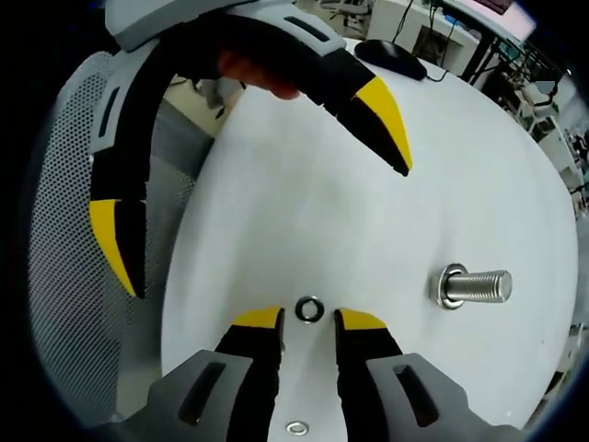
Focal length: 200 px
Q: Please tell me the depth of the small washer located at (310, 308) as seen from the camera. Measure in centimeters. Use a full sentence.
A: The small washer located at (310, 308) is at a depth of 12.3 cm.
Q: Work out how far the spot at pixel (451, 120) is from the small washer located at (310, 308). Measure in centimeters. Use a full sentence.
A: The vector from the spot at pixel (451, 120) to the small washer located at (310, 308) has a length of 26.8 cm.
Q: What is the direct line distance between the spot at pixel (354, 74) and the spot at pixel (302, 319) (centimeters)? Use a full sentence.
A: The spot at pixel (302, 319) lies at a distance from the spot at pixel (354, 74) of about 14.4 cm.
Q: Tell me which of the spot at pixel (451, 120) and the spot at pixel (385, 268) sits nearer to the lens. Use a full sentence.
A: Out of the spot at pixel (451, 120) and the spot at pixel (385, 268), closest to the camera is the spot at pixel (385, 268).
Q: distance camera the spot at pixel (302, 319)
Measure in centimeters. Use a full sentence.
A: Seen from the camera, the spot at pixel (302, 319) lies at a depth of 12.2 cm.
